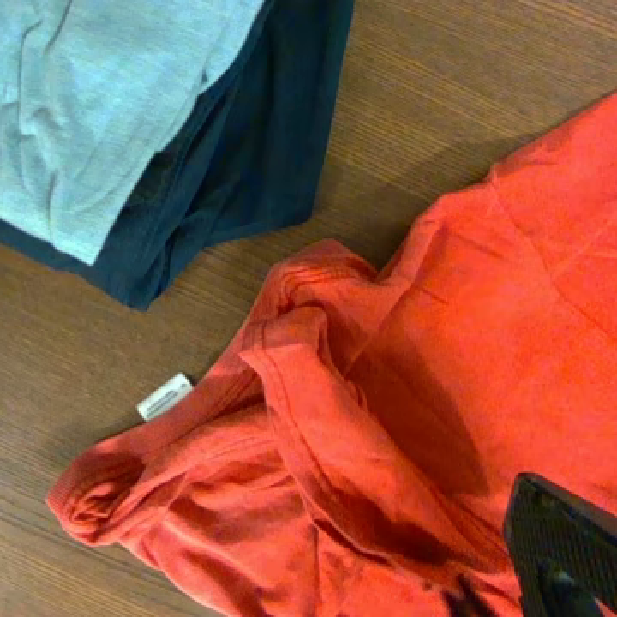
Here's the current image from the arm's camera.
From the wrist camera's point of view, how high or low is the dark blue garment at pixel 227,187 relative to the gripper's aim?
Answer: 3 mm up
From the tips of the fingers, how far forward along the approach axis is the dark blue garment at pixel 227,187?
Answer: 212 mm
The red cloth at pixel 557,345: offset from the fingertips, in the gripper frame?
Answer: 171 mm to the right / 78 mm down / 192 mm forward
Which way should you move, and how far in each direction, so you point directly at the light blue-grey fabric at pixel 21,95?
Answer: 95 mm to the left / 50 mm up
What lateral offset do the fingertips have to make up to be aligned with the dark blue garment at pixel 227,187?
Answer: 8 mm to the left
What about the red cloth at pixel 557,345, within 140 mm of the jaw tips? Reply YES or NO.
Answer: NO
